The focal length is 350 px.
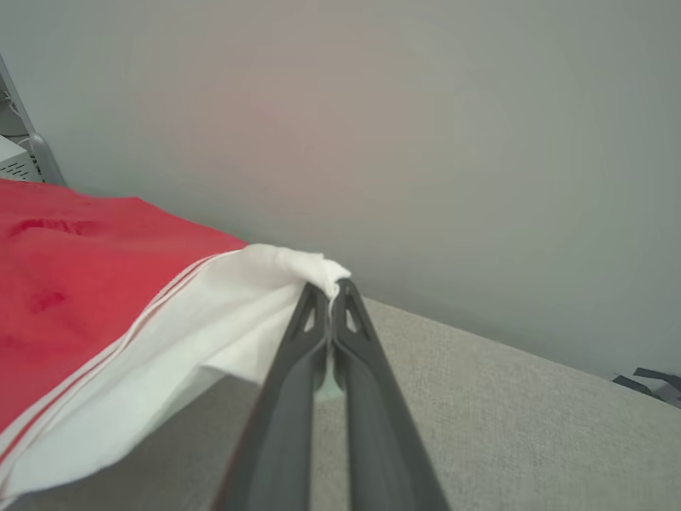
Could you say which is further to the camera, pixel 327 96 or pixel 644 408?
pixel 327 96

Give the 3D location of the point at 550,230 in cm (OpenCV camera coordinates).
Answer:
(24.2, -2.9, 41.5)

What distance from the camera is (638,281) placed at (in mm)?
419

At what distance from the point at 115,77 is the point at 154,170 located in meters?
0.15

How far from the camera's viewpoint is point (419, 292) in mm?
542

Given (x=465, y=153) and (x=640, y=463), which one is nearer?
(x=640, y=463)

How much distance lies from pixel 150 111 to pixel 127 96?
41 millimetres

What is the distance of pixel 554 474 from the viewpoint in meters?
0.23

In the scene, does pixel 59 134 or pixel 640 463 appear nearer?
pixel 640 463

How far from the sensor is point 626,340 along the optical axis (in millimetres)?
478

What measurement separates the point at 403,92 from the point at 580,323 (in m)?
0.39

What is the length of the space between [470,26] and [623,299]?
1.212 ft

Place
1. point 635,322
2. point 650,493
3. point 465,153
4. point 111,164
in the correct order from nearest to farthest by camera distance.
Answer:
point 650,493 < point 465,153 < point 635,322 < point 111,164

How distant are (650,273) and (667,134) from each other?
0.553ft

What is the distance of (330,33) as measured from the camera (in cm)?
35.3

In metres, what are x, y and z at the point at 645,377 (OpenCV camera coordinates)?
(0.433, 0.174, 0.509)

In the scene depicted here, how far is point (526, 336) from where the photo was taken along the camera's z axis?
0.53m

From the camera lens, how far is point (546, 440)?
0.817ft

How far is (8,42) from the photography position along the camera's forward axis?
0.51 m

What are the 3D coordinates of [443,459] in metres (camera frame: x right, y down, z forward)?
(0.064, 0.129, 0.223)

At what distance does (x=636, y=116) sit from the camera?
31.8 centimetres

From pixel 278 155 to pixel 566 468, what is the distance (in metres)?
0.43

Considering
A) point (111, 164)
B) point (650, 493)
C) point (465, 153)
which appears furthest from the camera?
point (111, 164)
